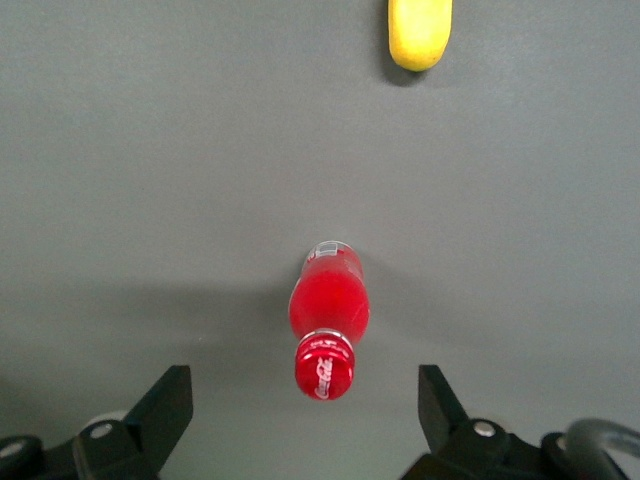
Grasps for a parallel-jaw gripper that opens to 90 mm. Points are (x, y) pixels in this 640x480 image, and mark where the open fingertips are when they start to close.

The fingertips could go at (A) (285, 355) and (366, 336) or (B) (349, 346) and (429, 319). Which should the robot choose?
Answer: A

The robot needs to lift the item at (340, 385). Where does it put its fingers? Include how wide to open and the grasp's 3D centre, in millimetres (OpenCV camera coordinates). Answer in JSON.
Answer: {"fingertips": [[277, 341], [371, 345]], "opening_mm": 48, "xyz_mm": [0, 53, 198]}

